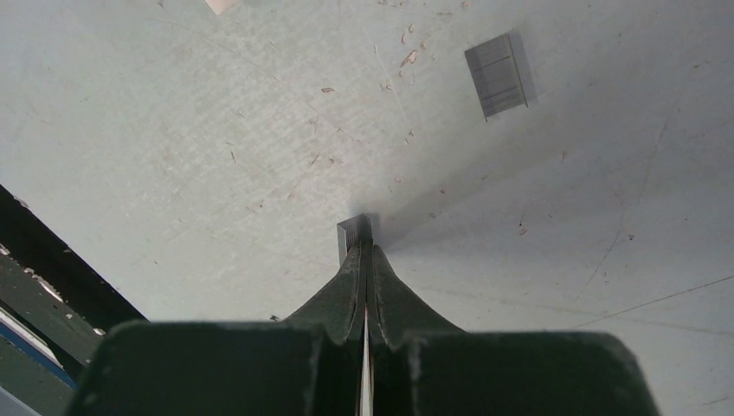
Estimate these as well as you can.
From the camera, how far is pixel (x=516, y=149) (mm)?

125 millimeters

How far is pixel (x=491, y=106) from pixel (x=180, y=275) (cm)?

16 centimeters

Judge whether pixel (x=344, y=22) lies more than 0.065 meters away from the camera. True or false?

true

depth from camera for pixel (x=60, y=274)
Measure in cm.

20 centimeters

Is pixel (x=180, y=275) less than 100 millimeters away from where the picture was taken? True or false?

false

